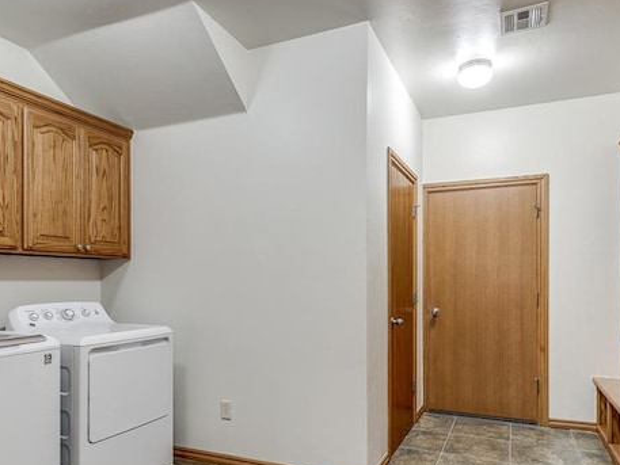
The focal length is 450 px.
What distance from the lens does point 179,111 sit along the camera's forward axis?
120 inches

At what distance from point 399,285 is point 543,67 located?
1765 millimetres

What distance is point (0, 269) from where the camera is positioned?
9.11 ft

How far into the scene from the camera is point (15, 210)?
8.46 feet

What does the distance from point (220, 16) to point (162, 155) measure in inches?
41.5

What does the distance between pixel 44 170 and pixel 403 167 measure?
7.63 ft

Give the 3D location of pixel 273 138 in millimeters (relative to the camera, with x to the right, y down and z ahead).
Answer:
(-221, -567, 2796)

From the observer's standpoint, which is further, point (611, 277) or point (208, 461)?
point (611, 277)

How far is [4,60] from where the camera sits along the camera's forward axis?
2839 mm

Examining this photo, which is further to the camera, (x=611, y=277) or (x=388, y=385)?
(x=611, y=277)

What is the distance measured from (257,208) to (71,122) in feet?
4.23

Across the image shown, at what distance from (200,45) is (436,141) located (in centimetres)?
223

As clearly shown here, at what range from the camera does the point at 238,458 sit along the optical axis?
8.94 ft

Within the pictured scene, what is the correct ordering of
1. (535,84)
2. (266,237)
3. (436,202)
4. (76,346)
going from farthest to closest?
(436,202)
(535,84)
(266,237)
(76,346)

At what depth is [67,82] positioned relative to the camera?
3087mm

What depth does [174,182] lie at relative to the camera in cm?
312

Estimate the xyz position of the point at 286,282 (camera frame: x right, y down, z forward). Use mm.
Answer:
(-137, 310, 2691)

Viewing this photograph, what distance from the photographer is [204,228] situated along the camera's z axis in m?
2.98

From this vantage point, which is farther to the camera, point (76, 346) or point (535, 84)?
point (535, 84)

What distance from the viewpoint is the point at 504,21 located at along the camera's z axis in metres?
2.52

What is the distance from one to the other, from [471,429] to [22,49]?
13.5 feet

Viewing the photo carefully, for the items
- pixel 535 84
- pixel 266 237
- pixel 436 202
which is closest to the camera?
pixel 266 237

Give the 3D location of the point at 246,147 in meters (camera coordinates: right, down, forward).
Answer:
(-0.40, -0.53, 2.88)
